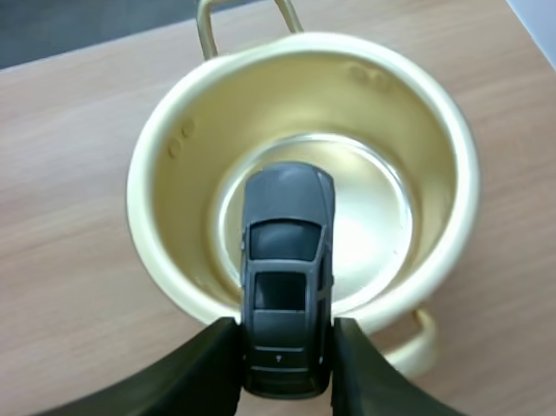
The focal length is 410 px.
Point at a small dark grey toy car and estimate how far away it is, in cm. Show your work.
Position in the image: (287, 251)
Edges: (283, 398), (289, 163)
Size in pixels = sqrt((289 - 283)**2 + (398 - 163)**2) = 235 px
Real size ~ 6.6 cm
Depth = focal length * real size / size in pixels = 410 * 6.6 / 235 = 11.5 cm
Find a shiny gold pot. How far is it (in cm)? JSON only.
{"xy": [432, 147], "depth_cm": 21.1}
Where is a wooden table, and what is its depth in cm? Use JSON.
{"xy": [80, 179], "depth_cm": 27.2}
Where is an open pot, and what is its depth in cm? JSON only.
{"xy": [454, 157], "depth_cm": 18.7}
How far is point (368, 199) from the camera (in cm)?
25.2
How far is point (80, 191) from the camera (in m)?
0.268
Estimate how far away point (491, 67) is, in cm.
29.1
